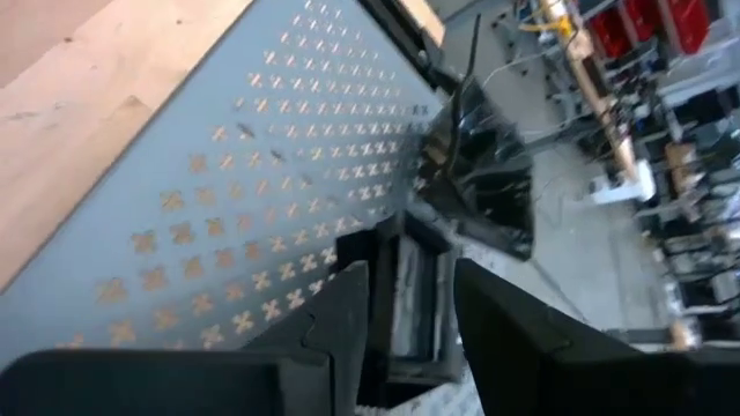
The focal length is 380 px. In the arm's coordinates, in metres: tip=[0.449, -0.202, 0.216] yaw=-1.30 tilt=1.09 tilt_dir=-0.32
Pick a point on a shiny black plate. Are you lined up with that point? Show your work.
Shiny black plate: at (480, 179)
Going straight down, the gripper lands at: (291, 303)
Error right in the image: about 0.117 m
Error up in the image: about 0.096 m
Image right, in the arm's axes = (cos(yaw), sin(yaw)) = (cos(-1.30), sin(-1.30)) = (0.267, -0.964)
Image up, in the arm's axes = (-sin(yaw), cos(yaw)) = (0.964, 0.267)
Move = error right * image right + error up * image up = 0.117 * (0.267, -0.964) + 0.096 * (0.964, 0.267) = (0.124, -0.087) m
Goal = tip + move = (0.449, -0.202) + (0.124, -0.087) = (0.573, -0.289) m
Length of the move = sqrt(0.124^2 + (-0.087)^2) = 0.151 m
Lined up (within 0.02 m)? 0.151 >= 0.02, so no
